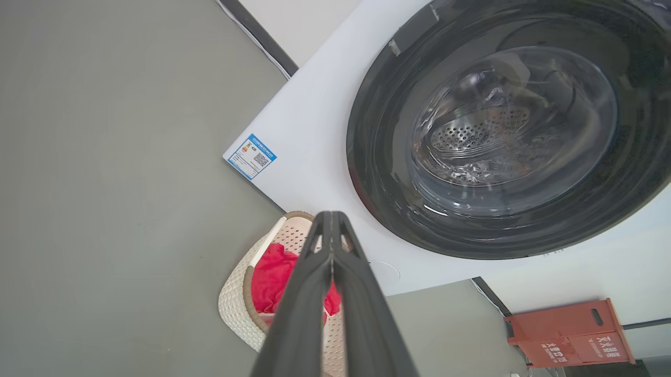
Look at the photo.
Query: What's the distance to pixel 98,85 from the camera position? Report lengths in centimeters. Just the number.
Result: 48.0
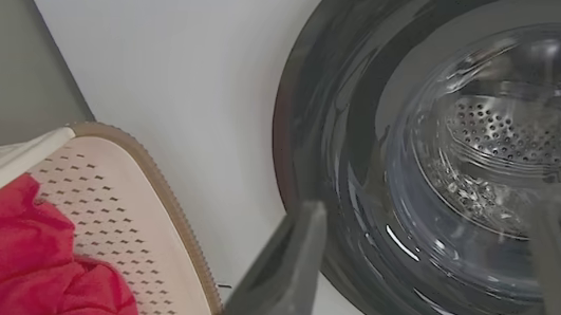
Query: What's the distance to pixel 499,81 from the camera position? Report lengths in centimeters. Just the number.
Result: 41.4
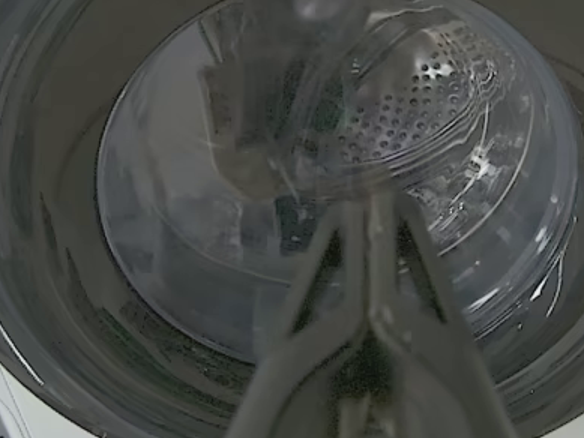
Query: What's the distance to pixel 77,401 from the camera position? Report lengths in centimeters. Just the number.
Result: 52.7
